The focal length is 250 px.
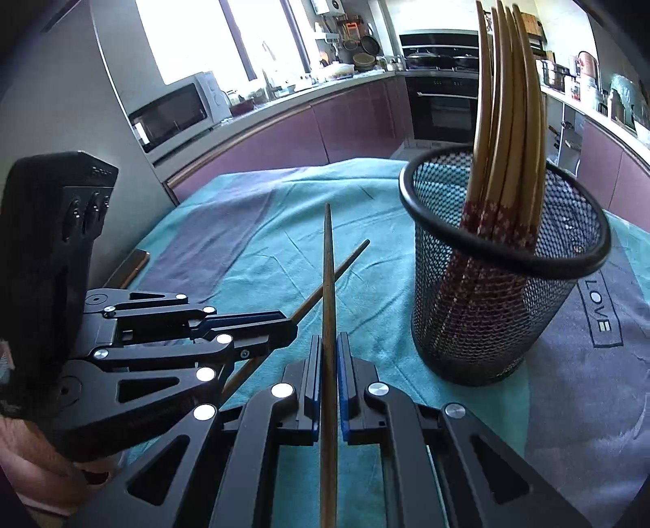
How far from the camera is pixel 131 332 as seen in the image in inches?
4.27

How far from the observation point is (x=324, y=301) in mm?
139

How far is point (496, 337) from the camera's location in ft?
0.288

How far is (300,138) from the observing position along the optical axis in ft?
2.973

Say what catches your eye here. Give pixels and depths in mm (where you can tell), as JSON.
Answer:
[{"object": "black mesh cup", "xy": [488, 325]}, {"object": "microwave", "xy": [174, 109], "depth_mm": 589}, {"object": "cloth", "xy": [263, 227], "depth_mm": 270}]

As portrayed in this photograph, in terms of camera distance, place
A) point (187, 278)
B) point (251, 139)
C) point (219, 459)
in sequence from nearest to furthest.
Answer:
point (219, 459)
point (187, 278)
point (251, 139)

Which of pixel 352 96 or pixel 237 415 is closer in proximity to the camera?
pixel 237 415

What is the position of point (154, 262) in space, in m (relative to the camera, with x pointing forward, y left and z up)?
(0.306, 0.256, 0.027)

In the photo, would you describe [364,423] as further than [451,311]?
No

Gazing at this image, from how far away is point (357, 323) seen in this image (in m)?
0.163

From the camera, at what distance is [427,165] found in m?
0.098

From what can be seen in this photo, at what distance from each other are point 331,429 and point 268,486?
0.048 metres

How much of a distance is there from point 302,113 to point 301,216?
885 millimetres

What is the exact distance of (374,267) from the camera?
0.630 feet

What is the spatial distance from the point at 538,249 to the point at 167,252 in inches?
15.94

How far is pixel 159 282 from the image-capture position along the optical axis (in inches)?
10.39

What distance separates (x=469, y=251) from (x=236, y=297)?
0.193 m

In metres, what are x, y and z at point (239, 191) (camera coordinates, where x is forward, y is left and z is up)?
(0.374, 0.144, 0.147)
